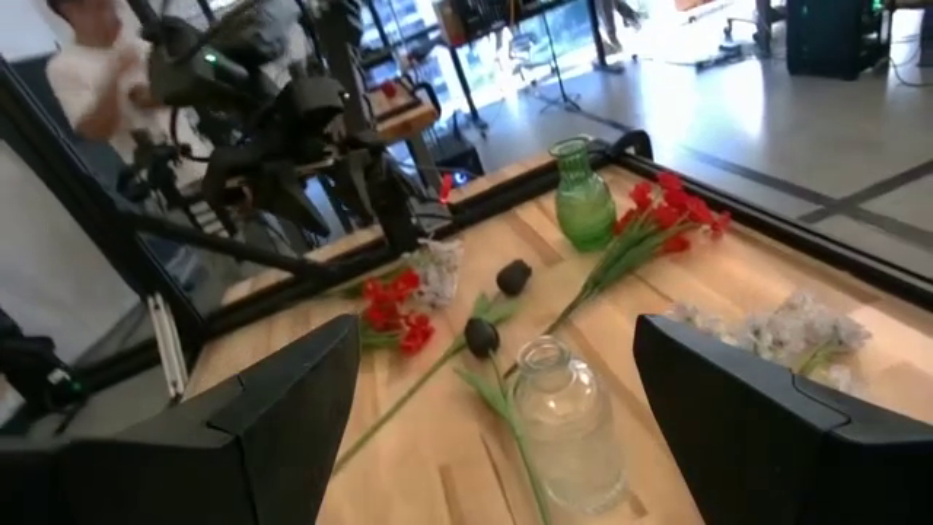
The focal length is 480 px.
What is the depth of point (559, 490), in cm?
31.8
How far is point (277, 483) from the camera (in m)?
0.067
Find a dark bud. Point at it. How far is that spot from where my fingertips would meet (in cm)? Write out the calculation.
Where the fingertips would meet: at (510, 340), depth ~ 10.9 cm
Dark bud: at (481, 333), depth ~ 48.8 cm
Ahead = object depth - fingertip depth = 48.8 - 10.9 = 37.9 cm
Right of the fingertips ~ 0.7 cm
Down from the fingertips ~ 5.7 cm
Total distance = sqrt(ahead**2 + right**2 + down**2) = sqrt(37.9**2 + 0.7**2 + 5.7**2) = 38.3 cm
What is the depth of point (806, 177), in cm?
201.2
